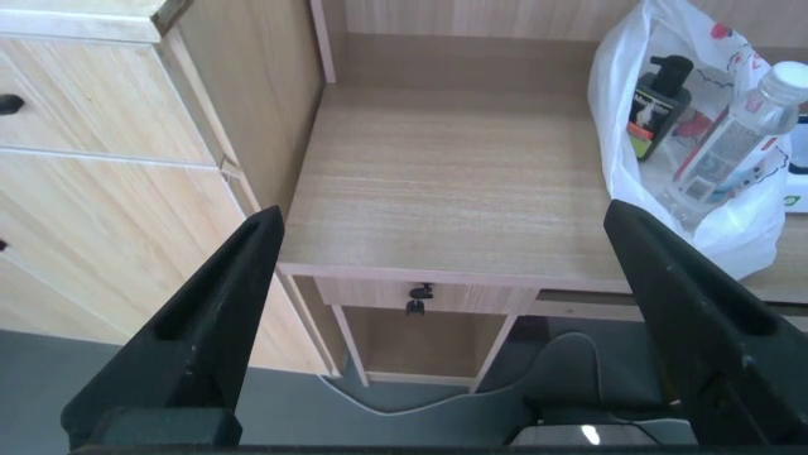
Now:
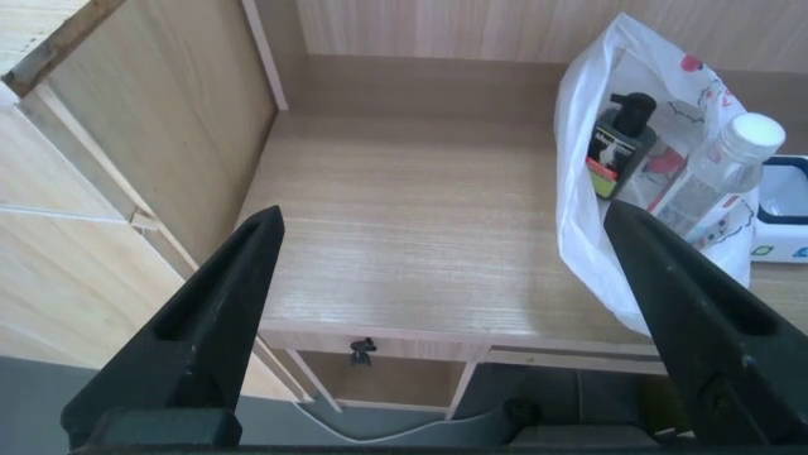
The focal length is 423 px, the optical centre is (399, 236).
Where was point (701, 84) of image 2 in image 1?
[730, 50]
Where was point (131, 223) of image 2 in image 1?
[221, 169]
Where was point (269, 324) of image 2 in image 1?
[331, 270]
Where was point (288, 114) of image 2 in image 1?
[336, 86]
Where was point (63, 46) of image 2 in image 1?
out of view
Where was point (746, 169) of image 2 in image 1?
[785, 112]
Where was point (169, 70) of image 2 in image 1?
[252, 31]
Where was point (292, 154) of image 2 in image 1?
[343, 122]
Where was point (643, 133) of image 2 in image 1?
[679, 93]
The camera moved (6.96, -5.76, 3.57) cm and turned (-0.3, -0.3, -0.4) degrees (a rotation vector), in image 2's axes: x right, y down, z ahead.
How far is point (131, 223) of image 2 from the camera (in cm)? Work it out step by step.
Match in image 1: (221, 169)
Lens distortion: small
Corrected for the turn = (221, 169) rotated by (0.3, 0.3, 0.4) degrees = (224, 166)
Disparity in x = 224 - 131 = 93 px
Pixels from centre = 224 - 399 = -175 px
Depth = (focal length * move right - pixels from centre * move ahead) / disparity = (423 * 6.96 - (-175) * 3.57) / 93 = (2944.08 - (-624.75)) / 93 = 3568.83 / 93 = 38.4 cm
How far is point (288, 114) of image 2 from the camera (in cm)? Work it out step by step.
Match in image 1: (336, 86)
Lens distortion: small
Corrected for the turn = (336, 86) rotated by (0.3, 0.3, 0.4) degrees = (339, 83)
Disparity in x = 339 - 288 = 51 px
Pixels from centre = 339 - 399 = -60 px
Depth = (focal length * move right - pixels from centre * move ahead) / disparity = (423 * 6.96 - (-60) * 3.57) / 51 = (2944.08 - (-214.2)) / 51 = 3158.28 / 51 = 61.9 cm
